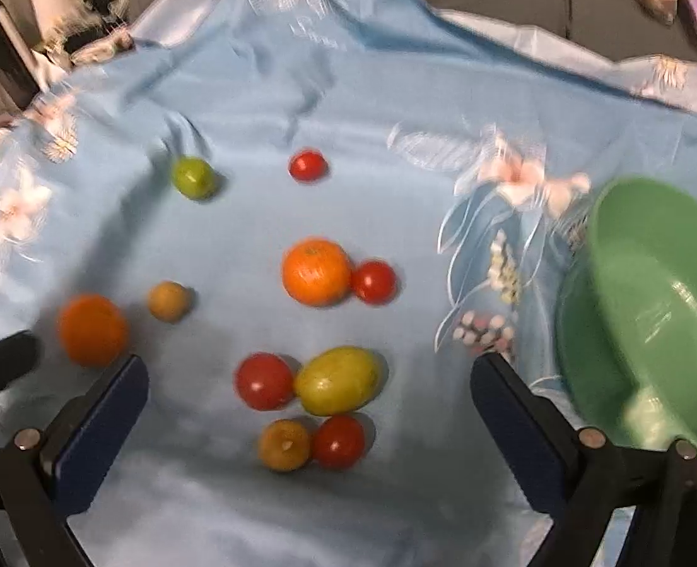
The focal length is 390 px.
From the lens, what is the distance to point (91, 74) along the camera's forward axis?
432 millimetres

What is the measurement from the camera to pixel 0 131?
0.482 m

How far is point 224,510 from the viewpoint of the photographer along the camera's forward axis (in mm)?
159

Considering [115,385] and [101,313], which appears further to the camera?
[101,313]

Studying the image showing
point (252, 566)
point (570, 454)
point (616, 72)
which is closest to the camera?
point (570, 454)

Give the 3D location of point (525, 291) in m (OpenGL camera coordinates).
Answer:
(0.115, -0.007, -0.233)

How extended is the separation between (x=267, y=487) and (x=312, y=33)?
1.842 ft

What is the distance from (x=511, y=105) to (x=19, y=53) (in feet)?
4.826

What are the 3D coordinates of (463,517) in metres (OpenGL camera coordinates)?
(0.053, -0.105, -0.145)

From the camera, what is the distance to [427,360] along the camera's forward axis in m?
0.221

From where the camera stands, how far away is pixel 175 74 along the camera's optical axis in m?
0.419

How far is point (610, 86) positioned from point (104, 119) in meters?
0.670

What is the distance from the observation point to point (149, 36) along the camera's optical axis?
0.505m

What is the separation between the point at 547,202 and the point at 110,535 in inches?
13.81

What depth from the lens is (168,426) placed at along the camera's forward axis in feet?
0.619

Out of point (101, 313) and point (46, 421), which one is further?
point (101, 313)

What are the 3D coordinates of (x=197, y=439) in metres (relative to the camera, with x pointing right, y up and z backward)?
(-0.079, -0.087, -0.186)

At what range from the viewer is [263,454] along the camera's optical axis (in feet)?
0.564

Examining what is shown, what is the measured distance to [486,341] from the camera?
19.7 cm

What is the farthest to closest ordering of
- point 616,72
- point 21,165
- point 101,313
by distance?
point 616,72 > point 21,165 > point 101,313

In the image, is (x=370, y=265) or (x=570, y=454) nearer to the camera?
(x=570, y=454)

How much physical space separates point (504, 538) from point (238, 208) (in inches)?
11.29

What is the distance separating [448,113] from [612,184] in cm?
21.7
